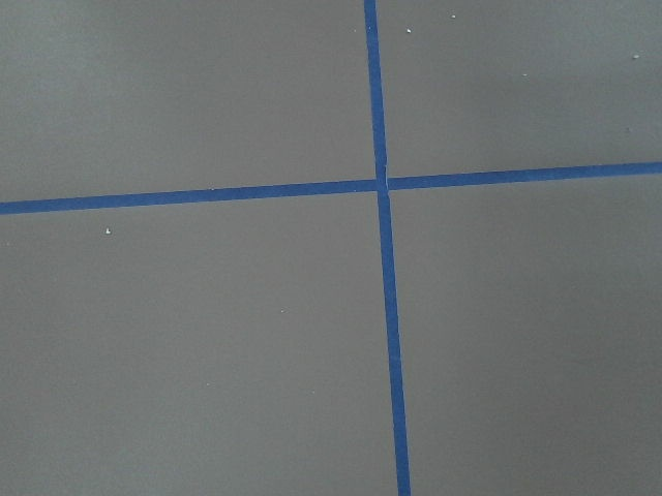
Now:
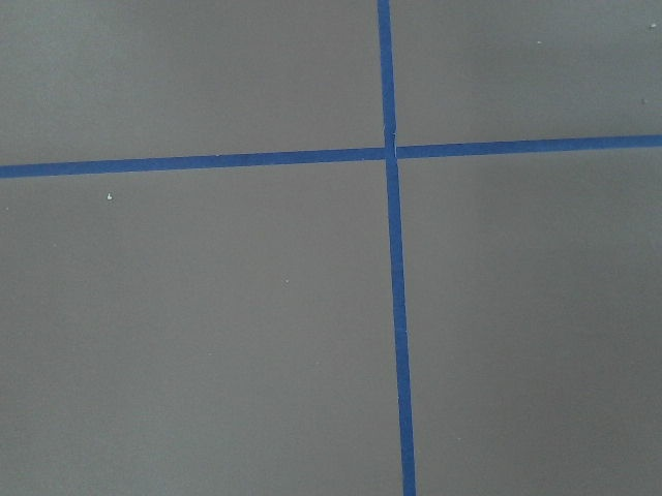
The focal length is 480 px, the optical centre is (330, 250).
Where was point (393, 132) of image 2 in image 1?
[384, 165]
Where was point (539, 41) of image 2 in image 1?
[524, 74]
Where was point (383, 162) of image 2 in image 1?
[374, 194]
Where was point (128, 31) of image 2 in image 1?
[125, 70]
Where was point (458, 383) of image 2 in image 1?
[452, 410]
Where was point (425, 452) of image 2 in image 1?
[421, 478]
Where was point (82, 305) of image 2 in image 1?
[82, 338]
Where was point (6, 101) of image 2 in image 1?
[7, 140]
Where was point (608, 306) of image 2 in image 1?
[598, 331]
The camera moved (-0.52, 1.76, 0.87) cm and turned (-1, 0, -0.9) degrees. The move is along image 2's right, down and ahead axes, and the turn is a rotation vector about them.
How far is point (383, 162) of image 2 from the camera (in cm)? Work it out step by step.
Same point in image 1: (374, 194)
Lens distortion: small
With the camera's turn undone = (374, 194) rotated by (1, 0, 0.9) degrees = (375, 186)
Parallax in y = 186 - 162 = 24 px
Pixels from centre = 186 - 250 = -64 px
Depth = (focal length × move down - pixels from centre × move ahead) / parallax = (480 × 1.76 - (-64) × 0.87) / 24 = (844.8 - (-55.68)) / 24 = 900.48 / 24 = 37.5 cm
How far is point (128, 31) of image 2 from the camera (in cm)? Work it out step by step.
Same point in image 1: (125, 70)
Lens distortion: small
With the camera's turn undone = (125, 70) rotated by (1, 0, 0.9) degrees = (127, 57)
Parallax in y = 57 - 31 = 26 px
Pixels from centre = 57 - 250 = -193 px
Depth = (focal length × move down - pixels from centre × move ahead) / parallax = (480 × 1.76 - (-193) × 0.87) / 26 = (844.8 - (-167.91)) / 26 = 1012.71 / 26 = 39.0 cm
